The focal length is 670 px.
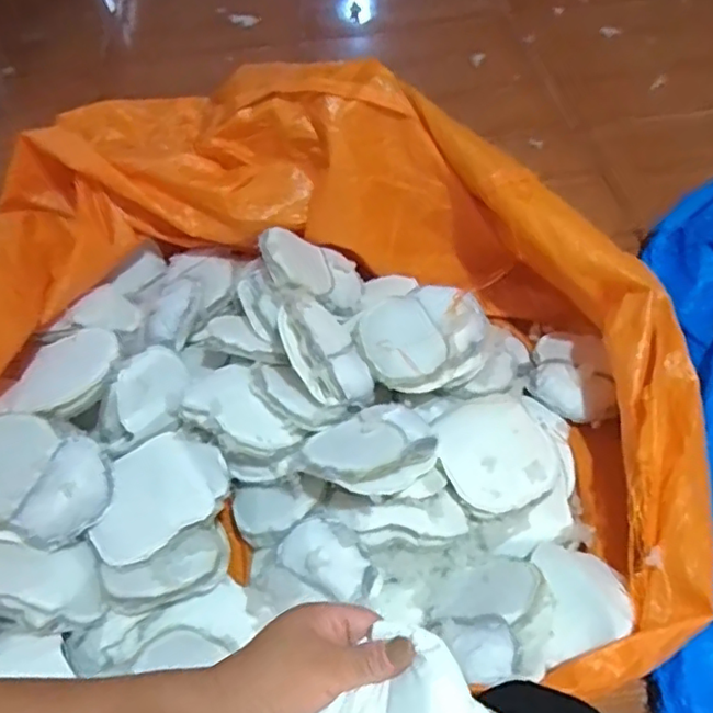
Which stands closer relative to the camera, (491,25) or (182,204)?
(182,204)

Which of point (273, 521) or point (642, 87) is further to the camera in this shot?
point (642, 87)

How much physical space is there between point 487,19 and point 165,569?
5.529 ft

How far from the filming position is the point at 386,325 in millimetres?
924

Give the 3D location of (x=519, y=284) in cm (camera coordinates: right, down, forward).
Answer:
(26.7, -11.8, 110.0)

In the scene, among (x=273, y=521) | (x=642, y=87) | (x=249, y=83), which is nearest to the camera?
(x=273, y=521)

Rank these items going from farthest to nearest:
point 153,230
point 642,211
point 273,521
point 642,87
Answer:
point 642,87
point 642,211
point 153,230
point 273,521

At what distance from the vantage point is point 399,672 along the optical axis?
1.269 feet

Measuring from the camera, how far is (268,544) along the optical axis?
86.9cm

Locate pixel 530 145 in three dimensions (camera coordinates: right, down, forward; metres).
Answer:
(0.373, -0.453, 1.441)

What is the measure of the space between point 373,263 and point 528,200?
0.940ft

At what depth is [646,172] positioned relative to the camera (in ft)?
4.372

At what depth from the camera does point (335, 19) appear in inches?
71.13

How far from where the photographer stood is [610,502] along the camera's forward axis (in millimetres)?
874

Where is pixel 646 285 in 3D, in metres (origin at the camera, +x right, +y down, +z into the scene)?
(0.371, -0.090, 0.860)

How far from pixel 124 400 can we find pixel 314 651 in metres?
0.553

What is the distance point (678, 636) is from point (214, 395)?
1.923ft

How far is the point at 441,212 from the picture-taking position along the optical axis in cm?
104.9

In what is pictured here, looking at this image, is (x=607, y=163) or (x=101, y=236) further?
(x=607, y=163)

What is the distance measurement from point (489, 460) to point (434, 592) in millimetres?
177

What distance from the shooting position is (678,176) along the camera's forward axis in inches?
51.66

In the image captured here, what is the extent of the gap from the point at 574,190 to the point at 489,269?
38.4 cm

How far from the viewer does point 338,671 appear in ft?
1.268
